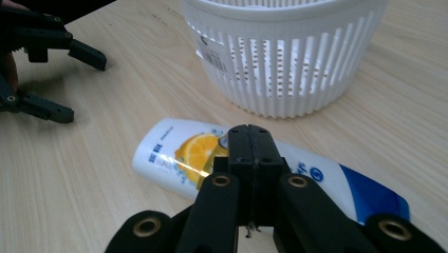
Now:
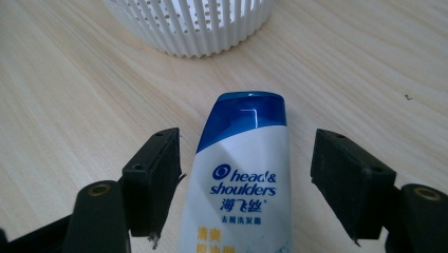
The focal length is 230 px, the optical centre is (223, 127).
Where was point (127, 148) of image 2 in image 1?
hidden
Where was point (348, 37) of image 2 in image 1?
[433, 108]
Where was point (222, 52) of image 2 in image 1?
[304, 115]
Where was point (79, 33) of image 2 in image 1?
[179, 94]
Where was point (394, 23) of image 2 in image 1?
out of view
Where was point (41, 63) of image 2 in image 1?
[147, 116]
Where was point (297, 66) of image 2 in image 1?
[381, 132]
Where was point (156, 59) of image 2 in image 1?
[243, 118]
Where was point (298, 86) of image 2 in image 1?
[385, 151]
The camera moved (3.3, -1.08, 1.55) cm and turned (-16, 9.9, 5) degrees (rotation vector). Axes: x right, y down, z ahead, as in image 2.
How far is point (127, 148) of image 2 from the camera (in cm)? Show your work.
In image 1: hidden, so can't triangulate
Depth ≈ 16.1 cm
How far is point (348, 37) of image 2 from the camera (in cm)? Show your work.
In image 1: (433, 108)
Lens distortion: small
Corrected for the turn = (433, 108) rotated by (16, -9.9, -5) degrees = (376, 31)
Parallax in x = 376 - 348 = 28 px
Pixels from centre = 376 - 223 = 153 px
Depth = (focal length * move right - pixels from centre * move ahead) / parallax = (230 * 3.3 - 153 * 1.55) / 28 = (759 - 237.15) / 28 = 521.85 / 28 = 18.6 cm
